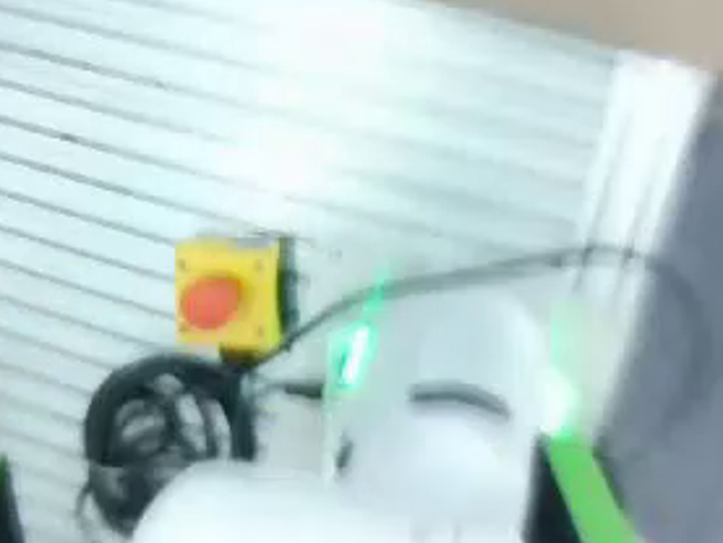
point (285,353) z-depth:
72 centimetres.
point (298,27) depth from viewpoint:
67 centimetres.
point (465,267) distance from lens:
70 centimetres.
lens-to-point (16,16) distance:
70 centimetres.
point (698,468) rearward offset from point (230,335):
84 centimetres.
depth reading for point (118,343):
76 centimetres.
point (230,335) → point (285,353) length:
7 centimetres.
